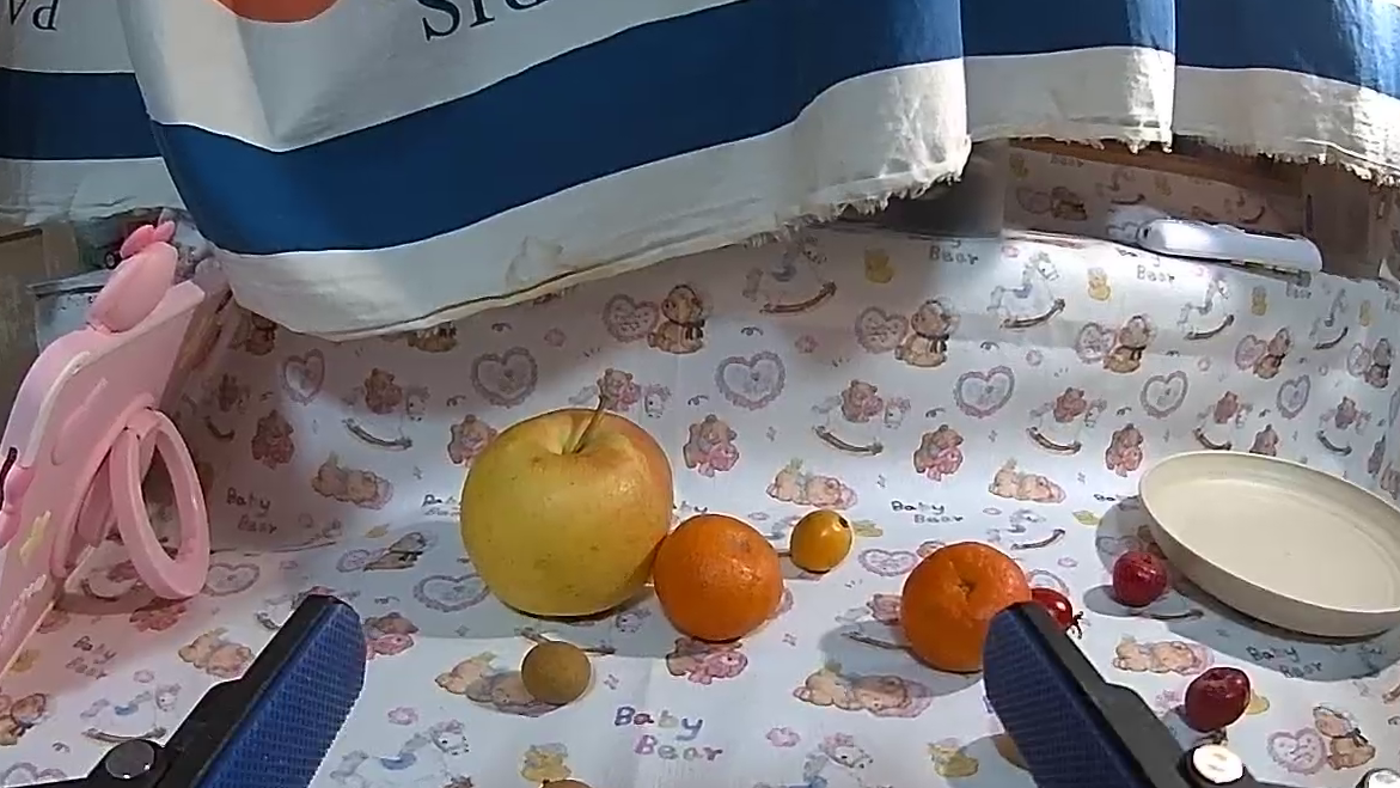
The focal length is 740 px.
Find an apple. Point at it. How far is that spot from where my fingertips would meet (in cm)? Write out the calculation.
Where the fingertips would meet: at (667, 580), depth ≈ 13.1 cm
Apple: at (568, 500), depth ≈ 26.4 cm
Ahead = object depth - fingertip depth = 26.4 - 13.1 = 13.3 cm
Right of the fingertips ≈ -3.6 cm
Down from the fingertips ≈ 0.6 cm
Straight-line distance = √(ahead² + right² + down²) = √(13.3² + (-3.6)² + 0.6²) = 13.8 cm
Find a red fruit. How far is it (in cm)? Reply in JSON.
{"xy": [1139, 575], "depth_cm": 26.9}
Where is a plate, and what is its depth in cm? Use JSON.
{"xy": [1285, 543], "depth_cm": 29.2}
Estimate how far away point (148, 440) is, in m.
0.293
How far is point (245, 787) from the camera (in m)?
0.067
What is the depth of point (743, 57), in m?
0.307
